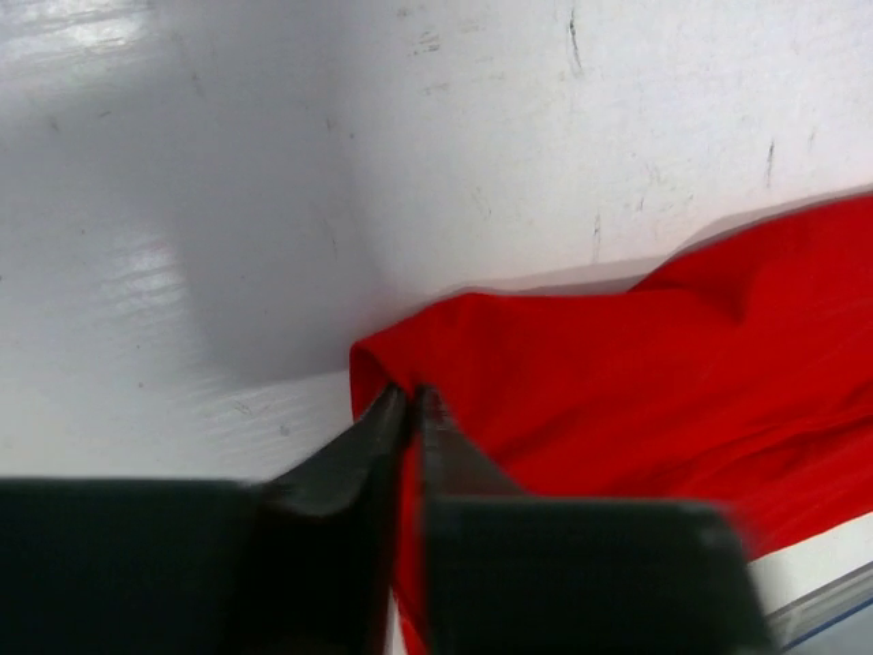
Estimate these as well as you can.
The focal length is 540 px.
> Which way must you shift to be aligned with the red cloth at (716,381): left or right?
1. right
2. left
1. right
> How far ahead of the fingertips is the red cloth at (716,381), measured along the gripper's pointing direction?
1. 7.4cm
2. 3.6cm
2. 3.6cm
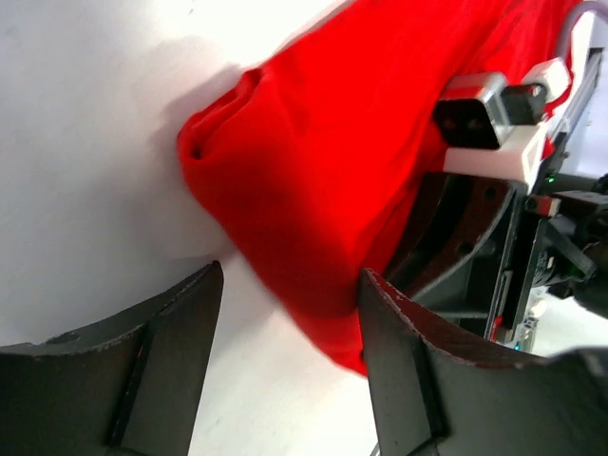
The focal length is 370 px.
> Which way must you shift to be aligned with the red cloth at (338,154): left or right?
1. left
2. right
2. right
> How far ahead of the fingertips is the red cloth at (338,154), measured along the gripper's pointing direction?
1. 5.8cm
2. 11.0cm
1. 5.8cm
